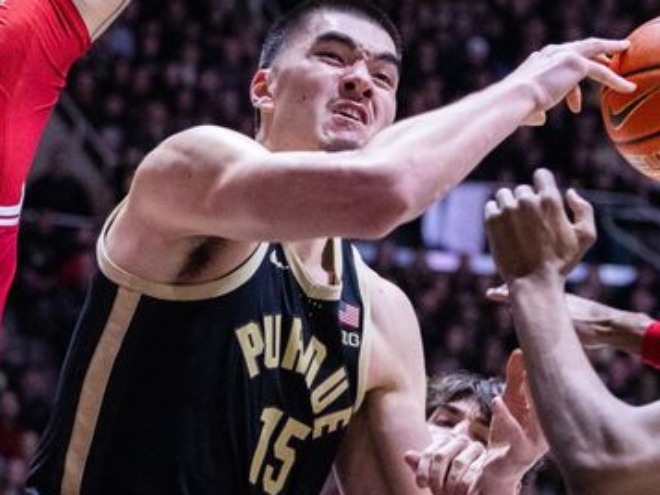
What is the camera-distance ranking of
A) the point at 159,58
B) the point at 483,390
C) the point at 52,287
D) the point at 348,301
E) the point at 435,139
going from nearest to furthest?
the point at 435,139 < the point at 348,301 < the point at 483,390 < the point at 52,287 < the point at 159,58

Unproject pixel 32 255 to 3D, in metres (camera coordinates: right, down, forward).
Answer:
(-2.45, 0.07, 14.74)

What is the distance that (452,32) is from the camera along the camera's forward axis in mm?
19858

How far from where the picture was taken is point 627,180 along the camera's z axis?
1883 cm

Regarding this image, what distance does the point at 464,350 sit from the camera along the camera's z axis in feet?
49.9

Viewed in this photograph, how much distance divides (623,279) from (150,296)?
1382 centimetres

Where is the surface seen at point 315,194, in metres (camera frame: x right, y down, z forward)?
(-0.03, -0.10, 3.24)

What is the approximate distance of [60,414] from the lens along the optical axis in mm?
3667

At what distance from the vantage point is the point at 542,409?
313 cm

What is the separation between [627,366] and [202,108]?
4.67 meters

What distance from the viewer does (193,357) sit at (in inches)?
141

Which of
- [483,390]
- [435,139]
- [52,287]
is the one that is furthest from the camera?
[52,287]

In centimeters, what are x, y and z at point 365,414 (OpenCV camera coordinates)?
(8, 37, 400)

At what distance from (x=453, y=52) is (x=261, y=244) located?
1559 cm

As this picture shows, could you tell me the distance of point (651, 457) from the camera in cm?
303

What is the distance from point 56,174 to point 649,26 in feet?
40.1

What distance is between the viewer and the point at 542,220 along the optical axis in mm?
3302

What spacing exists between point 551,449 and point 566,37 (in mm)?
17016

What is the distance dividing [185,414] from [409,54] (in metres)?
15.9

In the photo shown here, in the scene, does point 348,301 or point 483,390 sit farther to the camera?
point 483,390

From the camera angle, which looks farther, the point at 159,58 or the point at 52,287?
the point at 159,58

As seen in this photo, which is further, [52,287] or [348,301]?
[52,287]

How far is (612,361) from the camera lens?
1603 centimetres
